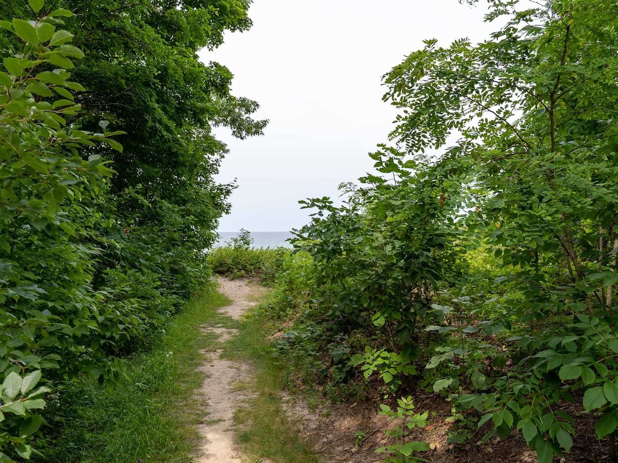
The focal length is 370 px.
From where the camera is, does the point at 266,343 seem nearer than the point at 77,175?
No

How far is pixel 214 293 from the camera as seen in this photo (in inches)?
496

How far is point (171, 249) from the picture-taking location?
370 inches

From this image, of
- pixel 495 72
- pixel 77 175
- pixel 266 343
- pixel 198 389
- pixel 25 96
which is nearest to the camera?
pixel 25 96

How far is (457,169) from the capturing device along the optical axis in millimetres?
3067

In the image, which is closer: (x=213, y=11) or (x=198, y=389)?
(x=198, y=389)

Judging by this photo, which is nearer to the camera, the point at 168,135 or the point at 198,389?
the point at 198,389

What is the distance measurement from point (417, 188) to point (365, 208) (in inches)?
56.3

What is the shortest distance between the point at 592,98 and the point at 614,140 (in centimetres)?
66

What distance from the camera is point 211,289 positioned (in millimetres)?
12850

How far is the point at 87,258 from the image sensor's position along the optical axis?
2.61 meters

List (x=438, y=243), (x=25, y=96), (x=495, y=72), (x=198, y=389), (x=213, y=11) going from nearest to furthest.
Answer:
(x=25, y=96) < (x=495, y=72) < (x=438, y=243) < (x=198, y=389) < (x=213, y=11)

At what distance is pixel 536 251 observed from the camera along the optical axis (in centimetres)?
276

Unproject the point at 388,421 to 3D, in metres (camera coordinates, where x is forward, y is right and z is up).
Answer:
(3.85, 0.82, -1.97)

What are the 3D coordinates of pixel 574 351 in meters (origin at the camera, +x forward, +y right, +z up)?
(1.99, 1.39, -0.63)

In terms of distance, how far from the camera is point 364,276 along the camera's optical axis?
4.10 m

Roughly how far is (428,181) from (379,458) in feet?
8.44

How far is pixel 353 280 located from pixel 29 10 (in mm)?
6235

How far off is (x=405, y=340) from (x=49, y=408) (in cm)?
364

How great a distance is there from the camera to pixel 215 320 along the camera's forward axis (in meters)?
9.38

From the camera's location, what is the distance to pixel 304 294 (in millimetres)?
8852

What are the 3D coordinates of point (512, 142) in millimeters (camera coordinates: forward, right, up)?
(3350, 1813, 796)

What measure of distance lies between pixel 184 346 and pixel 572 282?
249 inches
